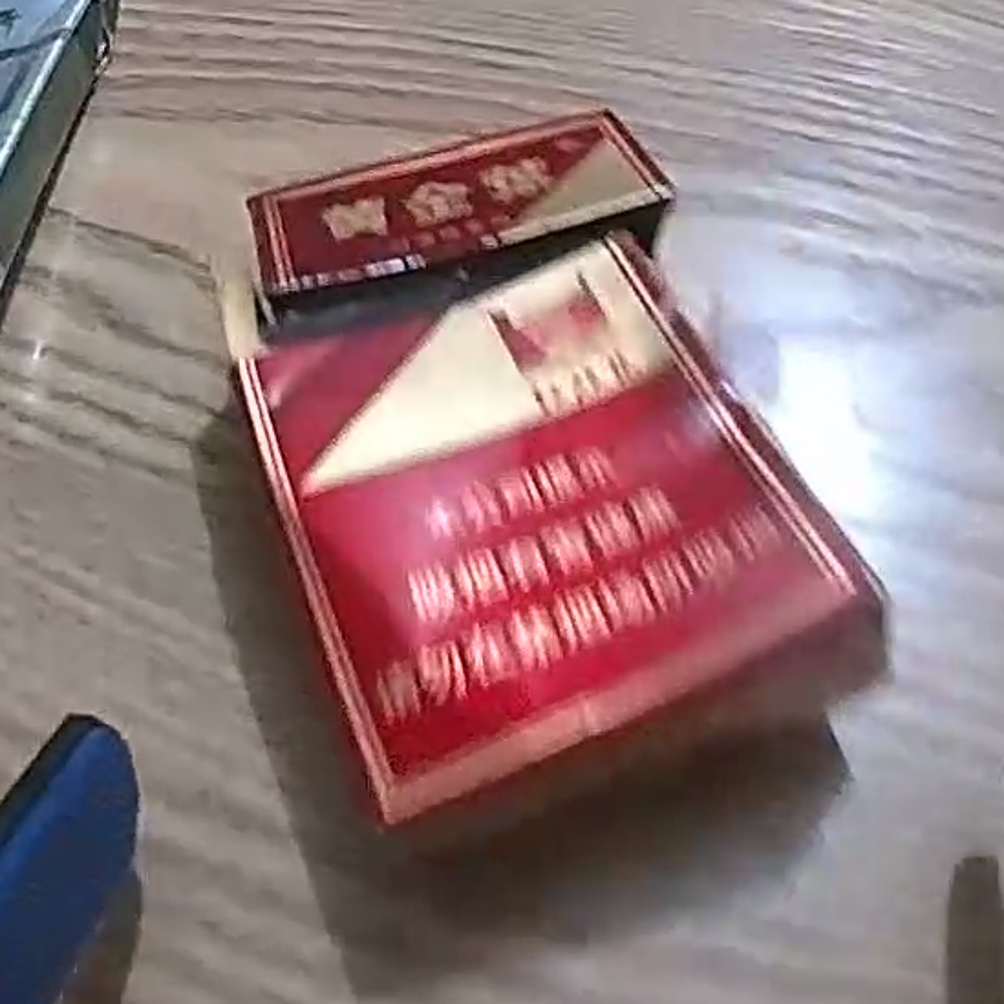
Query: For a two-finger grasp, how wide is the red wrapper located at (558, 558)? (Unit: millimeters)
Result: 53 millimetres
